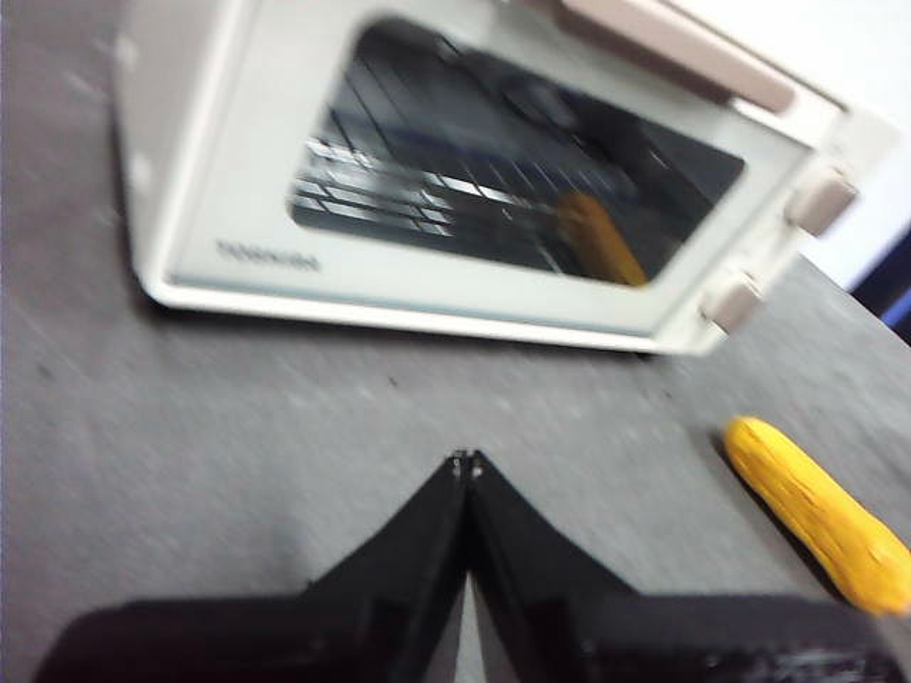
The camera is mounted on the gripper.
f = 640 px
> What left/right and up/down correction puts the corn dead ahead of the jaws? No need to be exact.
Adjust 8 in to the right and 6 in down.
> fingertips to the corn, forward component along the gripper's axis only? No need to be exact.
It's 8 in.
